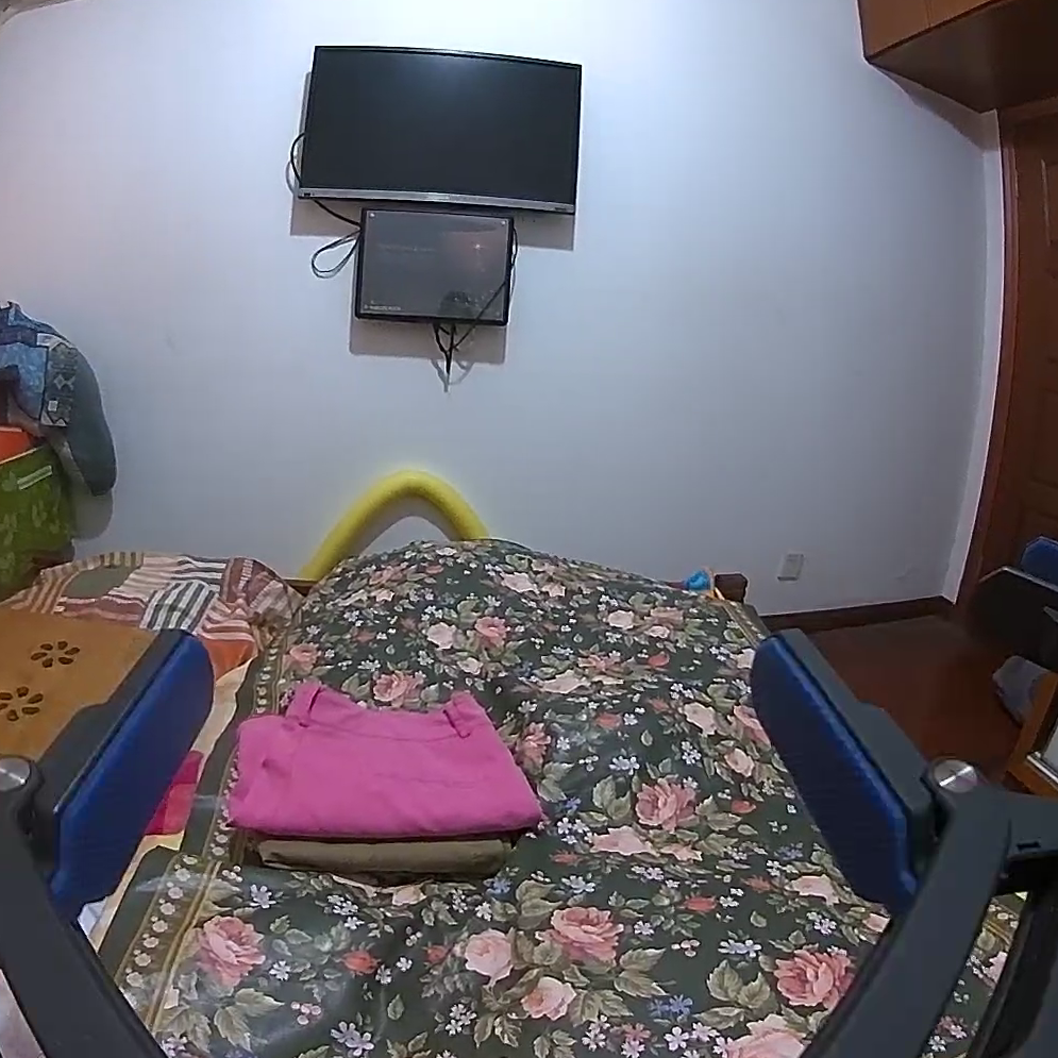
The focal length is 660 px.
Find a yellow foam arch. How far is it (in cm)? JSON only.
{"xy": [397, 489], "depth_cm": 176.8}
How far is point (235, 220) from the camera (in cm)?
160.0
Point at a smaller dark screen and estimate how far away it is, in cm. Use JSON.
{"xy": [435, 265], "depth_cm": 161.7}
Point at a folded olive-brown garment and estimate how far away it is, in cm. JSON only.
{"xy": [385, 853], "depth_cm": 44.0}
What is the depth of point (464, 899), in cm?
42.5
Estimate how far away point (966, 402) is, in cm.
201.0
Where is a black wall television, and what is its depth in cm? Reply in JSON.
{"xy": [443, 127], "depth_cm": 154.8}
